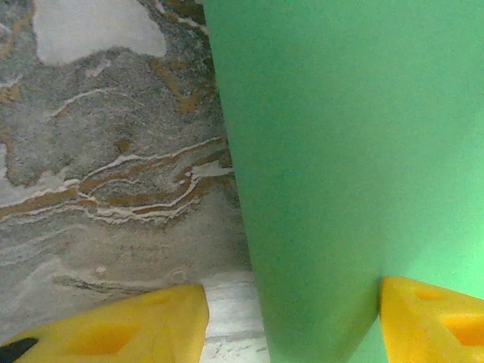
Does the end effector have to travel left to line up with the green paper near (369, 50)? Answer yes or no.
No.
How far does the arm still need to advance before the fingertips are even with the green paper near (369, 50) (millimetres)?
13
